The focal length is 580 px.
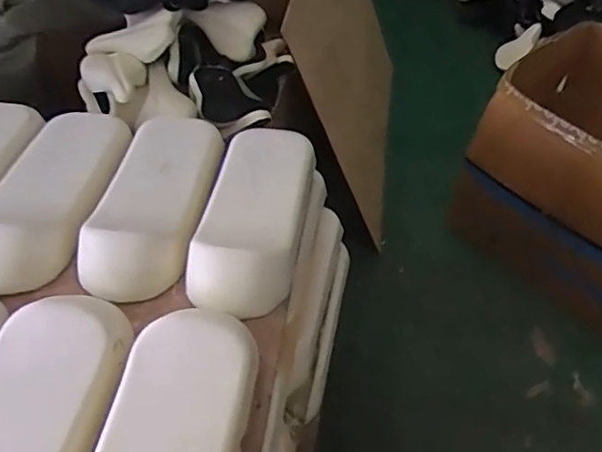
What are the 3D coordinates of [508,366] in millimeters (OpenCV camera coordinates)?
(561, 380, 1549)

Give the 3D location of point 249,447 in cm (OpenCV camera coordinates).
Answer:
(-6.4, 27.7, 72.3)

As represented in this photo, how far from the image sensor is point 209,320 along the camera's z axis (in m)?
0.767

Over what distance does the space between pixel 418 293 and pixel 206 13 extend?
37.96 inches

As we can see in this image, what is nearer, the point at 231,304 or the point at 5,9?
the point at 231,304

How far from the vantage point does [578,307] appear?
1.506 m

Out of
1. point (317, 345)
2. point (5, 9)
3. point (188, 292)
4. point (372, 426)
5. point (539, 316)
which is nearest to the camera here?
point (188, 292)

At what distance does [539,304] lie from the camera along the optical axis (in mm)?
1563

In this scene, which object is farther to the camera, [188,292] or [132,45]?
[132,45]

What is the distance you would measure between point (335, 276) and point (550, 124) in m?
0.717

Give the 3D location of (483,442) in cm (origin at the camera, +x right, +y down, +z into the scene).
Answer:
(44.7, 53.1, 140.9)

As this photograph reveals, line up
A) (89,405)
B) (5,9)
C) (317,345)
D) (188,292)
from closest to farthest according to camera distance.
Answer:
(89,405) → (188,292) → (317,345) → (5,9)

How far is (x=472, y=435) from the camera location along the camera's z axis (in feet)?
4.636

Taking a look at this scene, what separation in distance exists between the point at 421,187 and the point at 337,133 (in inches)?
12.37

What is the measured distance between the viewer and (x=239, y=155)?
42.04 inches

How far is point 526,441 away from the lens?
4.711 ft

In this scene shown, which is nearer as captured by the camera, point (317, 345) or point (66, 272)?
point (66, 272)

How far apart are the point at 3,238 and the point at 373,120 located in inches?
41.49

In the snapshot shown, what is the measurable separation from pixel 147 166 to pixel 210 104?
34.4cm

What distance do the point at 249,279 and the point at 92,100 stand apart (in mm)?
644

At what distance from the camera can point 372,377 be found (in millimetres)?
1495

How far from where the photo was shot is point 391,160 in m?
1.740

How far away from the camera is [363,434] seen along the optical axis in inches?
54.31
